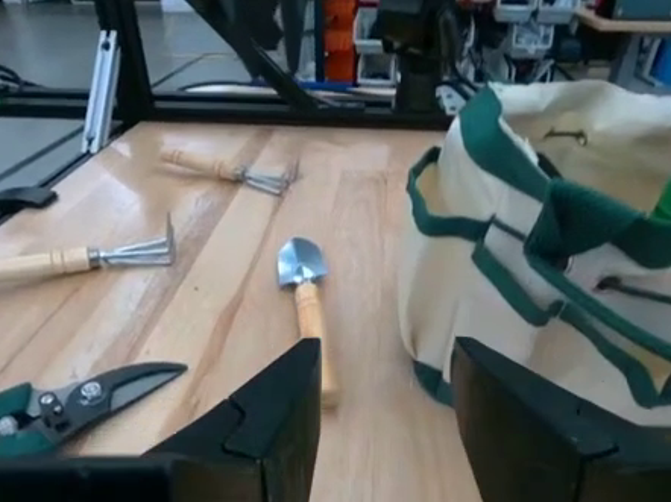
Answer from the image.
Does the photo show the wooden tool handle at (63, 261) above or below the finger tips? In the photo, the wooden tool handle at (63, 261) is above the finger tips.
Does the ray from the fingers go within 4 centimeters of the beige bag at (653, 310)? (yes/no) No.
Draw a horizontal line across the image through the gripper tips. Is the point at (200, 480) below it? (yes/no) Yes.
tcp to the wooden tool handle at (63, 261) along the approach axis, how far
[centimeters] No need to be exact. Around 23 centimeters forward.
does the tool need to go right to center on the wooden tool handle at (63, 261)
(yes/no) No.
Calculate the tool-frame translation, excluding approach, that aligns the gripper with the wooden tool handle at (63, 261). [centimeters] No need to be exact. It's 20 centimeters left and 6 centimeters down.
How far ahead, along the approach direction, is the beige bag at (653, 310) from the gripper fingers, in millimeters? 54 millimeters or so.
